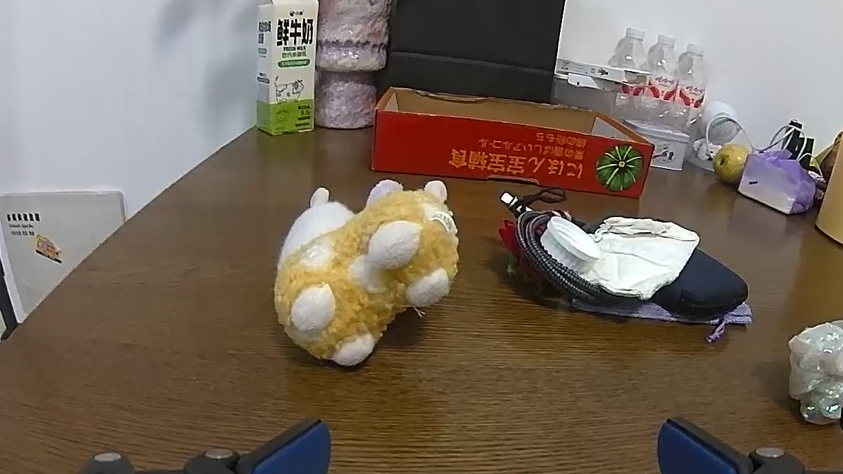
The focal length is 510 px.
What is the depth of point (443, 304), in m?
0.33
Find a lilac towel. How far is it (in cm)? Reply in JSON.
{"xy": [648, 311], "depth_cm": 34.3}
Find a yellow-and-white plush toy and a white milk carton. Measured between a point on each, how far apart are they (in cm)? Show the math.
Yellow-and-white plush toy: at (350, 270), depth ≈ 23.1 cm
White milk carton: at (288, 12), depth ≈ 60.2 cm
Gap in the image plane ≈ 44.5 cm
Depth gap = 60.2 − 23.1 = 37.1 cm
Total distance = √(gap in the image plane² + depth gap²) = √(44.5² + 37.1²) = 57.9 cm
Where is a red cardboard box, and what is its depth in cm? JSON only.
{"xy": [426, 134], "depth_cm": 53.8}
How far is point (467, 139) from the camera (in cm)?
54.6
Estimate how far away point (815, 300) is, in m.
0.42
